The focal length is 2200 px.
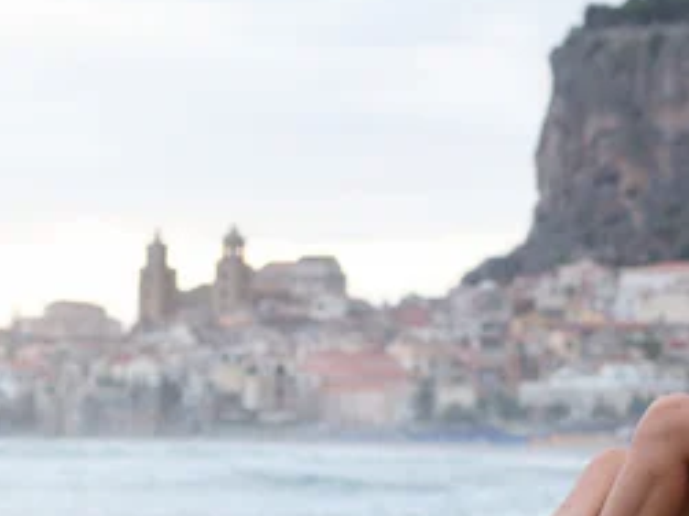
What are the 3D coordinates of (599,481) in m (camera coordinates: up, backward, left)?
(-0.38, -3.79, -0.44)

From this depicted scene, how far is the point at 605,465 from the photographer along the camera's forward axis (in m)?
3.81

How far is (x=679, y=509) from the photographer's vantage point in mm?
3781

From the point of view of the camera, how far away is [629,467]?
12.1 feet

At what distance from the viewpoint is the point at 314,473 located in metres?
43.4

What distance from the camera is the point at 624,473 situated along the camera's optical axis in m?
3.71

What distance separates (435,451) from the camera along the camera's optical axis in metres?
71.6

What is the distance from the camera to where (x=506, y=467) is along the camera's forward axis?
49.5 m

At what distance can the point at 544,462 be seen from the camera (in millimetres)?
54937

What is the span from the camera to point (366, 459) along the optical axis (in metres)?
58.1
